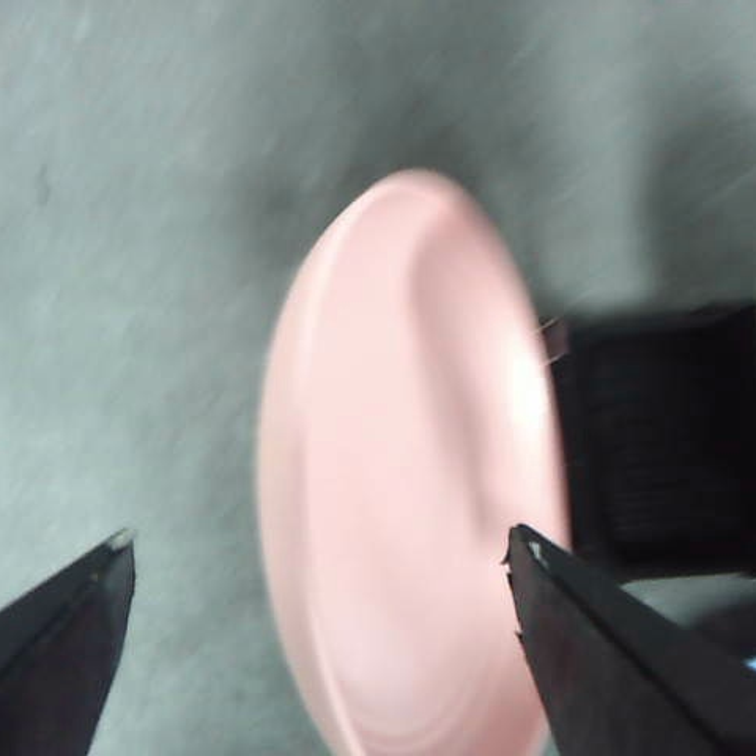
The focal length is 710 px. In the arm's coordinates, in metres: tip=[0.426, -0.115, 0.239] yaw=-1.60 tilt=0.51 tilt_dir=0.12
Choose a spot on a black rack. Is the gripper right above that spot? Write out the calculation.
Black rack: at (660, 432)
Spot straight below the gripper: (354, 521)
Offset right in the picture ≈ 0.131 m
Offset up in the picture ≈ 0.034 m
Picture right, in the arm's axes = (cos(yaw), sin(yaw)) = (cos(-1.60), sin(-1.60)) = (-0.029, -1.000)
Picture up, in the arm's axes = (-sin(yaw), cos(yaw)) = (1.000, -0.029)
Move = offset right × picture right + offset up × picture up = 0.131 × (-0.029, -1.000) + 0.034 × (1.000, -0.029) = (0.030, -0.132) m
New position = tip + move = (0.426, -0.115) + (0.030, -0.132) = (0.456, -0.247) m
Distance to move = √(0.030² + (-0.132)²) = 0.135 m
Lined up (within 0.02 m)? 0.135 ≥ 0.02, so no
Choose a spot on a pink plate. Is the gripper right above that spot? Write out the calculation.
Pink plate: at (416, 474)
Spot straight below the gripper: (354, 521)
Offset right in the picture ≈ 0.021 m
Offset up in the picture ≈ 0.015 m
Picture right, in the arm's axes = (cos(yaw), sin(yaw)) = (cos(-1.60), sin(-1.60)) = (-0.029, -1.000)
Picture up, in the arm's axes = (-sin(yaw), cos(yaw)) = (1.000, -0.029)
Move = offset right × picture right + offset up × picture up = 0.021 × (-0.029, -1.000) + 0.015 × (1.000, -0.029) = (0.014, -0.021) m
New position = tip + move = (0.426, -0.115) + (0.014, -0.021) = (0.440, -0.136) m
Distance to move = √(0.014² + (-0.021)²) = 0.025 m
Lined up (within 0.02 m)? 0.025 ≥ 0.02, so no
